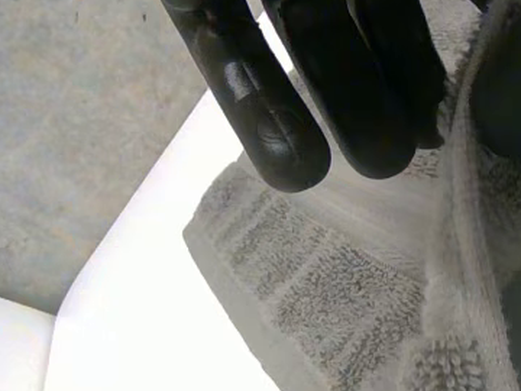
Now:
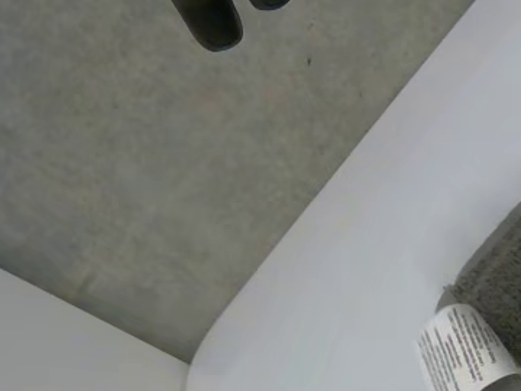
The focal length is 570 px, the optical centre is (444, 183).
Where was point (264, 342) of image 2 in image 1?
[121, 278]
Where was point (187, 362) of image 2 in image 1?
[53, 314]
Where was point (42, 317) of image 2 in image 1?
out of view
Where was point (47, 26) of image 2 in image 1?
out of view
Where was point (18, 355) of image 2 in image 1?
out of view
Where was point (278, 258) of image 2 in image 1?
[134, 206]
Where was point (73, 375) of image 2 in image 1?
out of view
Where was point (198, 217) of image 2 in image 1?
[47, 174]
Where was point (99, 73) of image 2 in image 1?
out of view
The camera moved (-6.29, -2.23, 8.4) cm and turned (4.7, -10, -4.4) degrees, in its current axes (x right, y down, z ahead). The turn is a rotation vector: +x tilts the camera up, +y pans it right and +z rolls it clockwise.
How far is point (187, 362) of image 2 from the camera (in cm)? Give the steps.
In image 1: (53, 314)
Lens distortion: small
With the camera's turn undone = (53, 314) rotated by (-4.7, 10, 4.4) degrees = (170, 324)
Parallax in y = 324 - 362 = -38 px
Pixels from centre = 324 - 183 = 141 px
Depth = (focal length * move down - pixels from centre * move ahead) / parallax = (570 * (-2.23) - 141 * 8.4) / (-38) = (-1271.1 - 1184.4) / (-38) = -2455.5 / (-38) = 64.6 cm
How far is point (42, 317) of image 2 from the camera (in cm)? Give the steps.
In image 1: out of view, so can't triangulate
Depth by eye ≈ 54.9 cm
